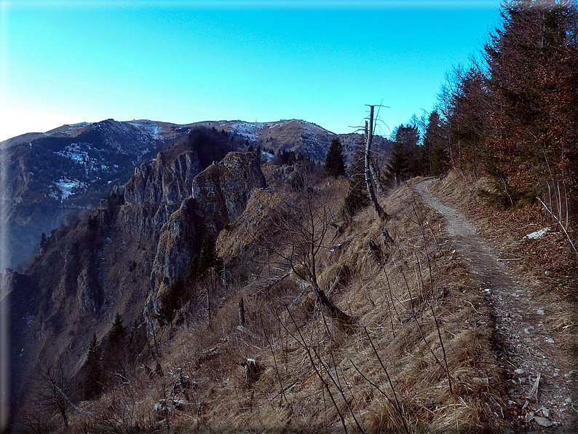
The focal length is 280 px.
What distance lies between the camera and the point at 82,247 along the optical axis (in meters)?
73.3

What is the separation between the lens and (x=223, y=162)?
48906 millimetres

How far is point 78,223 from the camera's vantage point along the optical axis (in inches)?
3110

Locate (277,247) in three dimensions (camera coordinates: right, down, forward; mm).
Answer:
(-323, 887, 8031)

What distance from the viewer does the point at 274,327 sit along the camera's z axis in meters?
7.59

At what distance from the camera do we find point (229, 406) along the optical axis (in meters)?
4.83

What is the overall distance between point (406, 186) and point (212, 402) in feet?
66.9

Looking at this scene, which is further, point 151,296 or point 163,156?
point 163,156

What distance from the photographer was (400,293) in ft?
18.6

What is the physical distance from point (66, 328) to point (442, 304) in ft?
271

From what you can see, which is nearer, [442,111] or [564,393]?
[564,393]

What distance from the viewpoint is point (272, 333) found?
24.0 ft

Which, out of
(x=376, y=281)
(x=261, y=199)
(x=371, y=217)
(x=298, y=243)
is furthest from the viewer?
(x=261, y=199)

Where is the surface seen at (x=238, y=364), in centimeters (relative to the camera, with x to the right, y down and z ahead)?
(-111, 325, 617)

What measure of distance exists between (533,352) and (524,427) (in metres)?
1.14

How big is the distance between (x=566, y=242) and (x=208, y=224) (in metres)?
46.8

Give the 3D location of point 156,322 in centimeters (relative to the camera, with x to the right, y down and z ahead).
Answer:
(-1686, 1352, 3575)

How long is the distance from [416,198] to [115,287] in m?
71.4

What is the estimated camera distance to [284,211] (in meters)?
6.58

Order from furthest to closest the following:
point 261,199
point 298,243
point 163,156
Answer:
point 163,156 > point 261,199 > point 298,243

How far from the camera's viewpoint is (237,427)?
399 centimetres

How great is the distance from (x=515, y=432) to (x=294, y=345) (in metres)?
4.33

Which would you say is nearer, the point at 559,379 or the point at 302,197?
the point at 559,379
